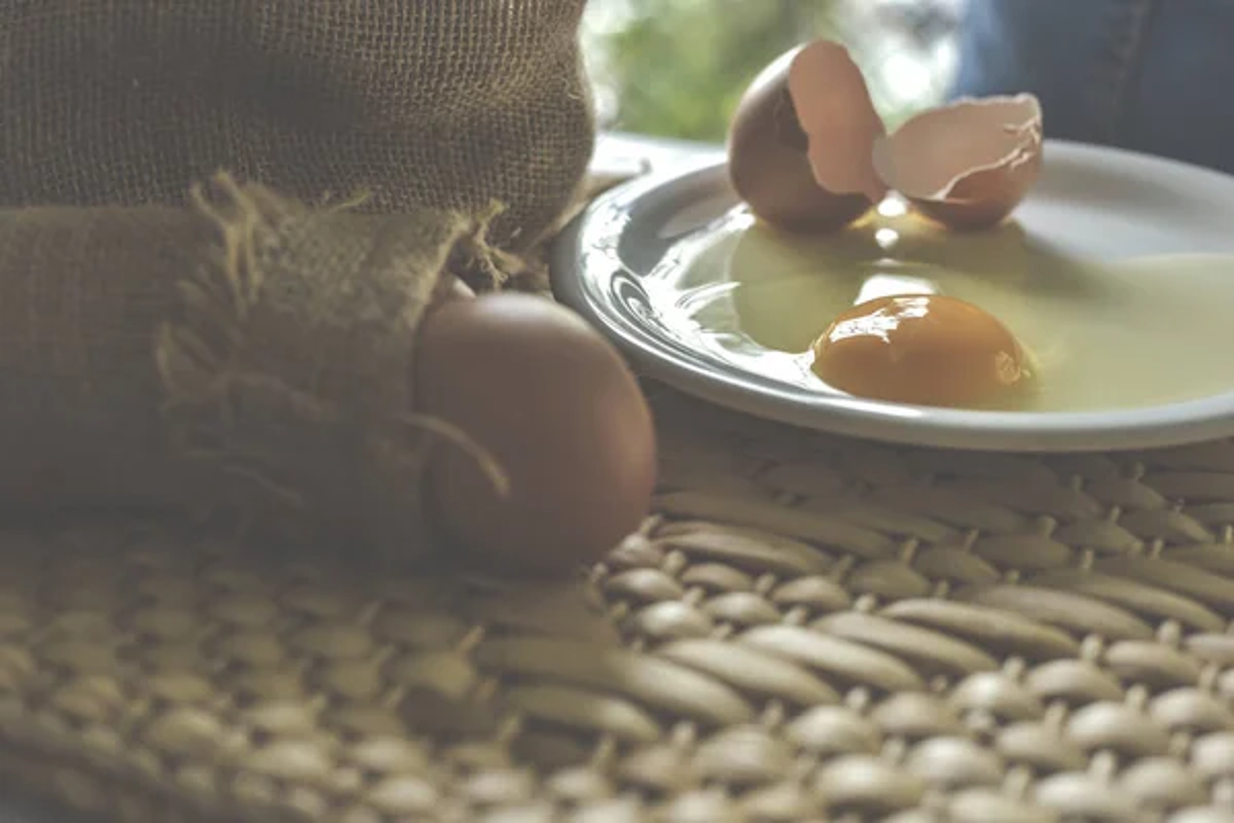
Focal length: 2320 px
Operator: how far between the raw egg on plate seen at (922, 352) and the brown chicken egg seen at (533, 435)
(A) 2 cm (B) 5 cm (C) 10 cm
Robot: C
Operator: Not the length, the width: how wide is the broken brown eggshell seen at (807, 142)? No need to be exact.
Robot: 3 cm
Operator: How far should the jaws open to grab the brown chicken egg seen at (533, 435)?
(A) 9 cm (B) 5 cm
Robot: B
Operator: Camera distance of the raw egg on plate seen at (922, 352)?
(A) 44 cm (B) 22 cm (C) 31 cm (D) 15 cm
Robot: A
